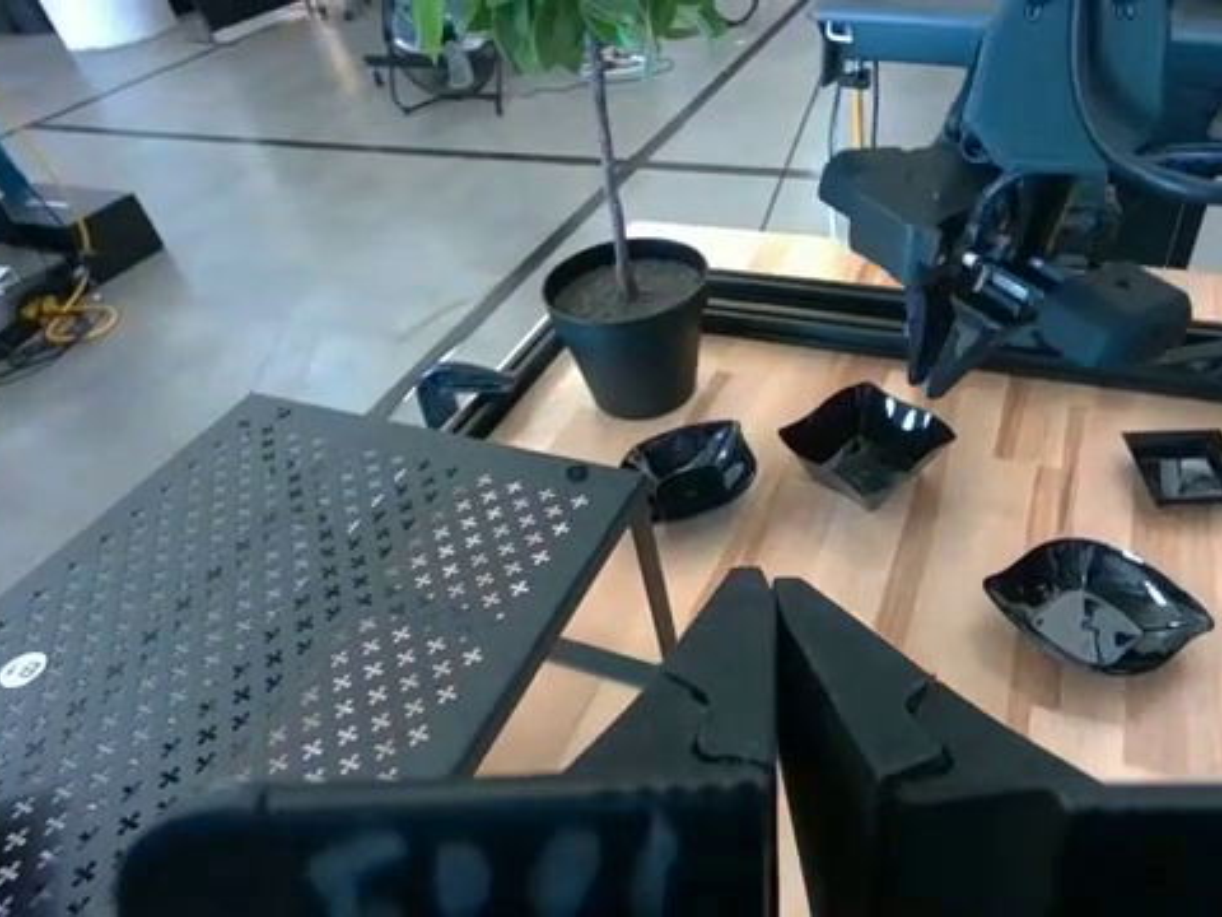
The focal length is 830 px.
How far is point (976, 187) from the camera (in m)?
0.366
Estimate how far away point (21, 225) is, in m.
2.739
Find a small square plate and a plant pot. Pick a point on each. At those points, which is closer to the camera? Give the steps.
Small square plate: pixel (1187, 462), depth: about 51.5 cm
Plant pot: pixel (632, 342), depth: about 56.7 cm
Comparison: 51.5 < 56.7
Closer: small square plate
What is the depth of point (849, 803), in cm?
7.0
